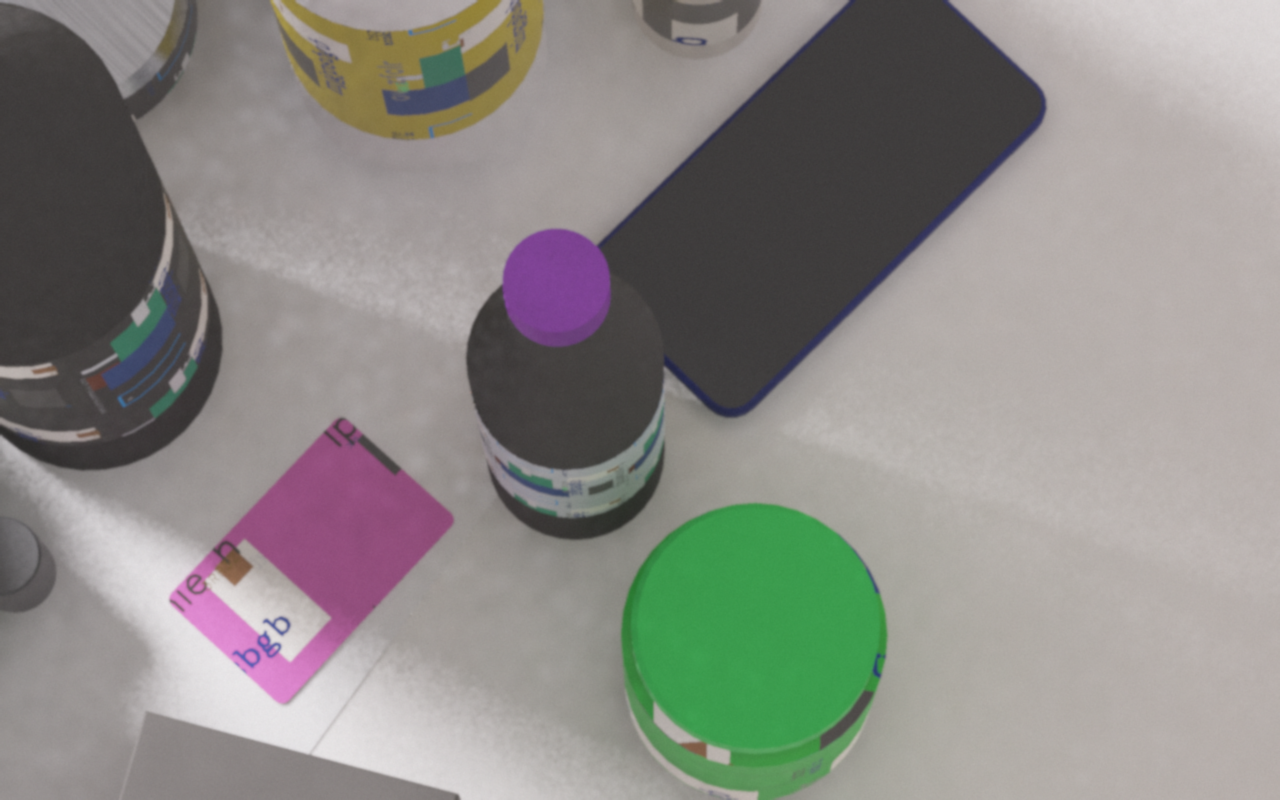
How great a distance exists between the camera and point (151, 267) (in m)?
1.162

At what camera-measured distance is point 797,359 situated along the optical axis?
1.312 meters

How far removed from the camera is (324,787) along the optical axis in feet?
3.994

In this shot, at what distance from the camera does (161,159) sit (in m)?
1.337

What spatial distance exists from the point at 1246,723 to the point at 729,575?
208mm

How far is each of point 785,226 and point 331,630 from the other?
0.205 meters

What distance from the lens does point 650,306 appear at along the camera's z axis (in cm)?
131.5

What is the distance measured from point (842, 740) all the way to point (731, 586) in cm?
6.7

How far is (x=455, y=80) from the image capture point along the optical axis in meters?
1.244

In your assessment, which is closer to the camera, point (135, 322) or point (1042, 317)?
point (135, 322)

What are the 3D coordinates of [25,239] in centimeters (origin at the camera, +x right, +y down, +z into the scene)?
(-16.9, -4.4, 107.3)

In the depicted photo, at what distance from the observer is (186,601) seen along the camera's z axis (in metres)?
1.302

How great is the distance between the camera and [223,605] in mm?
1301

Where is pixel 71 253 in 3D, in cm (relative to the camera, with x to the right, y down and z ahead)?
(-15.8, -4.1, 108.6)

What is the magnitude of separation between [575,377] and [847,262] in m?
0.206

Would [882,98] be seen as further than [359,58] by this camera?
Yes

